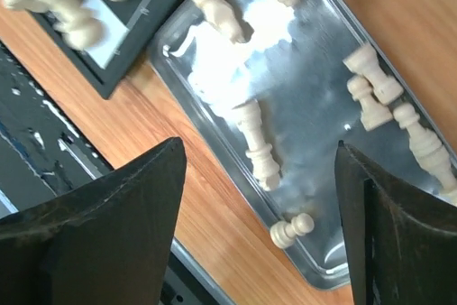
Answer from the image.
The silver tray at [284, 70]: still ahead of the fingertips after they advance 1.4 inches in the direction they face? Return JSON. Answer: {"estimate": true}
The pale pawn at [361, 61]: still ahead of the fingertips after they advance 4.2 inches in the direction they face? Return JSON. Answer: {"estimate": false}
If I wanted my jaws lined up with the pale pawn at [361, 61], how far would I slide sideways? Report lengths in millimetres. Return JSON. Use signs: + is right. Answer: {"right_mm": 50}
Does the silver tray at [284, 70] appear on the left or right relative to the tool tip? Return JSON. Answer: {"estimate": "right"}
